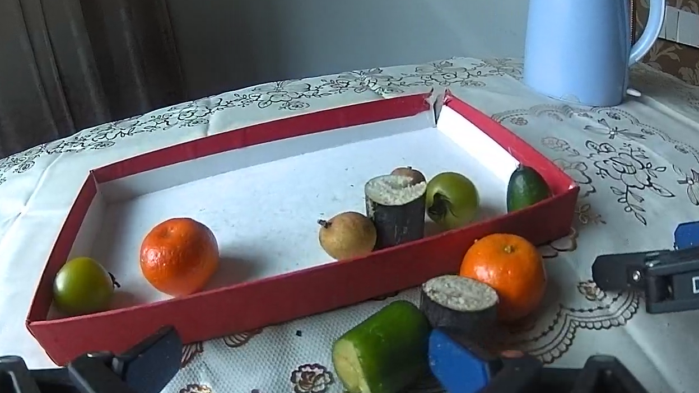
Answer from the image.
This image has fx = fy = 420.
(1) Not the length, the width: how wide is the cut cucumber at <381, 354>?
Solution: Approximately 4.1 centimeters.
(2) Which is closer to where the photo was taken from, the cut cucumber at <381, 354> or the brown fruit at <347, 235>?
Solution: The cut cucumber.
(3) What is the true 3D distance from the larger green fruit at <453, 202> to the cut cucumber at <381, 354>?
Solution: Approximately 11.7 centimeters.
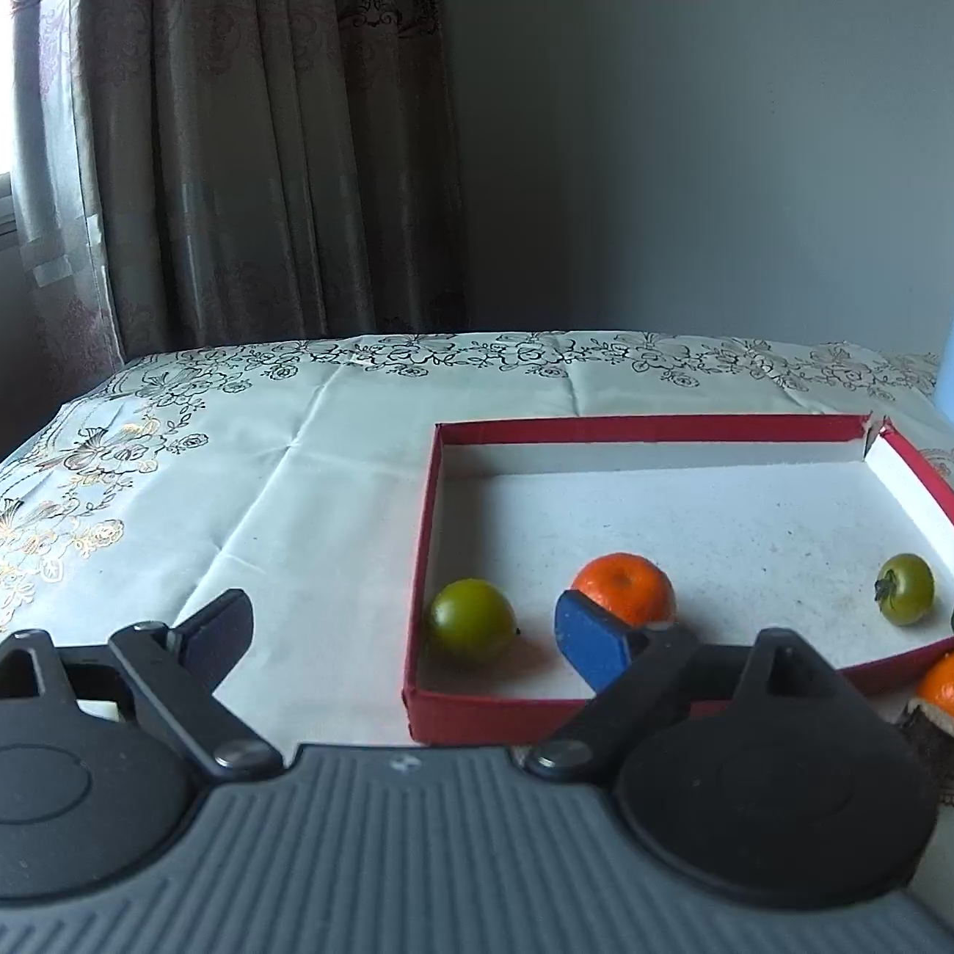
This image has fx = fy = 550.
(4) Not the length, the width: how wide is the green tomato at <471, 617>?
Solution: Approximately 3.1 centimeters.
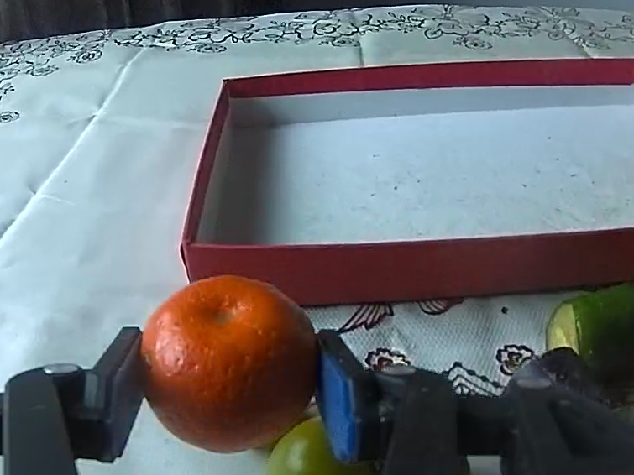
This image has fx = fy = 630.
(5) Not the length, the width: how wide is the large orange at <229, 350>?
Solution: Approximately 3.6 centimeters.
